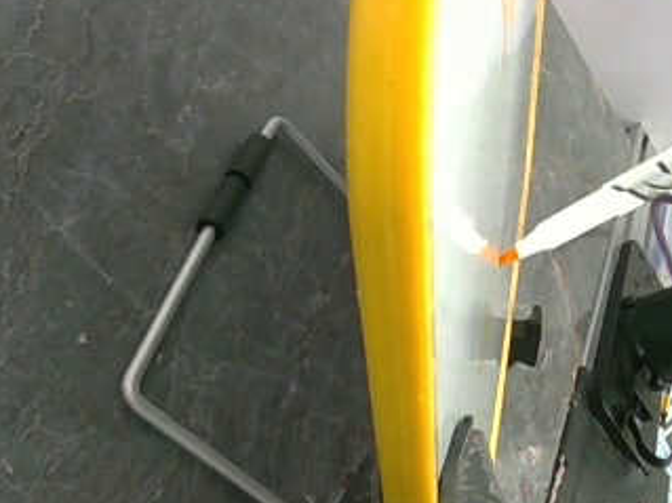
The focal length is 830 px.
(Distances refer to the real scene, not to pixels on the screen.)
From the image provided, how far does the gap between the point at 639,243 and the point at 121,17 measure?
473 mm

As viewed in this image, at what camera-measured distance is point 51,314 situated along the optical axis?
0.796 feet

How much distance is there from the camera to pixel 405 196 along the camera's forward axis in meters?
0.075

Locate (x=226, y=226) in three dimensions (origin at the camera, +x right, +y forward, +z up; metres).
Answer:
(-0.038, 0.304, 0.008)

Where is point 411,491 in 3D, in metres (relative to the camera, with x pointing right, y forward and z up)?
(0.009, 0.094, -0.028)

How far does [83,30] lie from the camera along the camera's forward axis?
0.296 metres

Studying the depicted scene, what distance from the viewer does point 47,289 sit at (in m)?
0.245

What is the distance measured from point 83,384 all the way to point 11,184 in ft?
0.200

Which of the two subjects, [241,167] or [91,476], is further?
[241,167]

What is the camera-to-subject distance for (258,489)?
10.61 inches

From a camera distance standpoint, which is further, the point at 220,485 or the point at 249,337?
the point at 249,337

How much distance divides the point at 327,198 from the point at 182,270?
0.096m

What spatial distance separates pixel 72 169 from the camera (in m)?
0.269

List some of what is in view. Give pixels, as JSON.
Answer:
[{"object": "board", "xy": [498, 257]}]

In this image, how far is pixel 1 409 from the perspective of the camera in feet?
0.722

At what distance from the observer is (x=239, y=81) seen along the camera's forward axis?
0.348 metres

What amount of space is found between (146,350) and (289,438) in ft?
0.205

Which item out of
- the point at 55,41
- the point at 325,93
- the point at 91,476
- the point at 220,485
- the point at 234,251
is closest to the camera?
the point at 91,476
